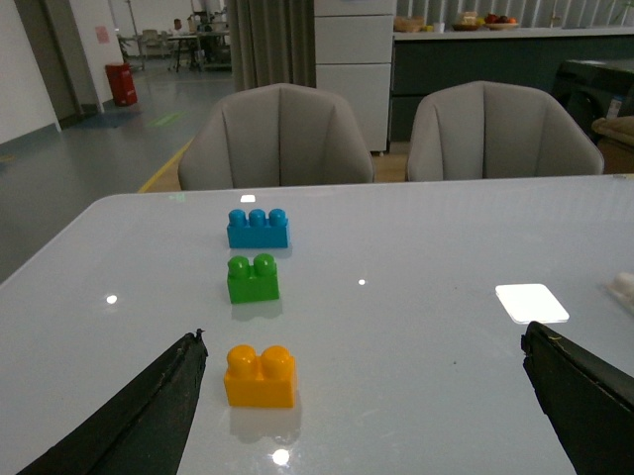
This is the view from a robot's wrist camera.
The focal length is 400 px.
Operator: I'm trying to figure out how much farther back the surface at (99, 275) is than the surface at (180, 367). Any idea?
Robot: The depth of the surface at (99, 275) minus the depth of the surface at (180, 367) comes out to 51.4 cm.
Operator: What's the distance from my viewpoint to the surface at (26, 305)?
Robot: The surface at (26, 305) lies at roughly 54.3 cm from the camera.
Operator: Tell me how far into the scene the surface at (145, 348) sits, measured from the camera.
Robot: The estimated depth of the surface at (145, 348) from the camera is 45.9 cm.
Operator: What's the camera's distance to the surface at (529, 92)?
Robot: Along the camera's viewing axis, the surface at (529, 92) is 97.4 cm out.
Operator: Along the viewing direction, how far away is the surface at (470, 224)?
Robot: In this image, the depth of the surface at (470, 224) is roughly 71.4 cm.
